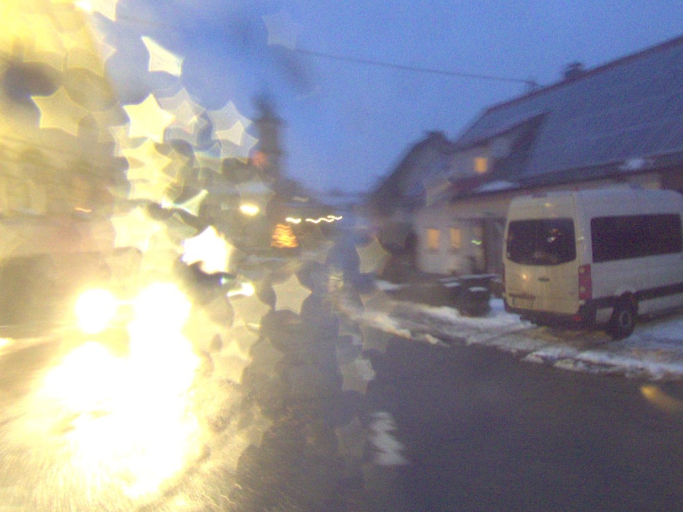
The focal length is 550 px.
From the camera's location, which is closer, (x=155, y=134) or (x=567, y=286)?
(x=567, y=286)

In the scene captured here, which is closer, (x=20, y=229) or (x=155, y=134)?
(x=20, y=229)

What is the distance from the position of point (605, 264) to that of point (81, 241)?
1449cm

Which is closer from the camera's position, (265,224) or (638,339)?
(638,339)

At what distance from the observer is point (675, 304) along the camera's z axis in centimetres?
1008

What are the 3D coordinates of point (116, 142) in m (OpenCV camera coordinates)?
(-7.43, -3.72, 19.27)

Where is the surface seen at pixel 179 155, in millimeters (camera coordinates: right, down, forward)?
(-13132, -7995, 46760)

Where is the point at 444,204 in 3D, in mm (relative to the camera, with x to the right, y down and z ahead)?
(4781, -2315, 24992)

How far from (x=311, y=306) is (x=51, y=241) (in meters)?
7.41

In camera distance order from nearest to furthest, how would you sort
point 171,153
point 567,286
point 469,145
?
point 567,286 < point 469,145 < point 171,153

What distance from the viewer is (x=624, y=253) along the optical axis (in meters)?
9.16

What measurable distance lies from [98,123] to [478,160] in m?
14.3

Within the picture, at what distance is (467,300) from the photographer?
1261 centimetres

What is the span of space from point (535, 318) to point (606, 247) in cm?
173

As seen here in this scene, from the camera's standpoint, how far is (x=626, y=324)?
9.34m

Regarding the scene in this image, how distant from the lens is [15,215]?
46.7 feet

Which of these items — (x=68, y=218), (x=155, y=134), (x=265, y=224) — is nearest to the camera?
(x=68, y=218)

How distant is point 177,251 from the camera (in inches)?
1729

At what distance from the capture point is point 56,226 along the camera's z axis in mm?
15901

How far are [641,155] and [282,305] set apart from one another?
1179cm

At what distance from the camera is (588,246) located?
8.75m

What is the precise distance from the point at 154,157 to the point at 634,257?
42.9m

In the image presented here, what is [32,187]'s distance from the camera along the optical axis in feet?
52.9
